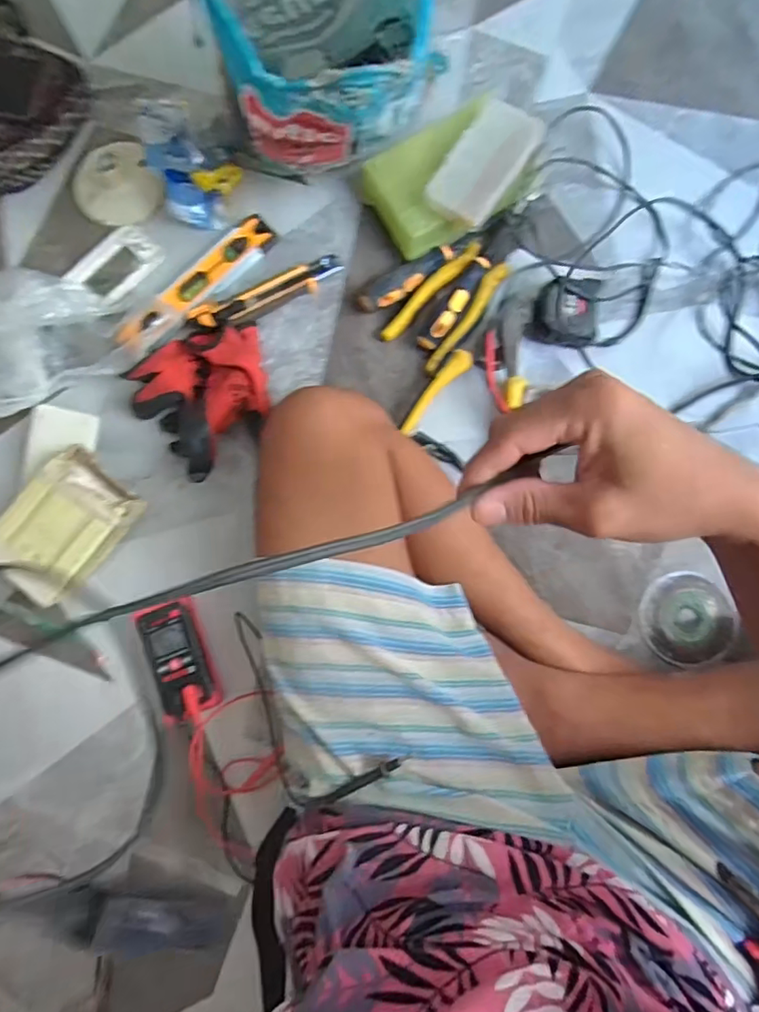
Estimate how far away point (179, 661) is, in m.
0.533
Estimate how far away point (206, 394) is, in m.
0.546
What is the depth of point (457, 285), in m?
0.571
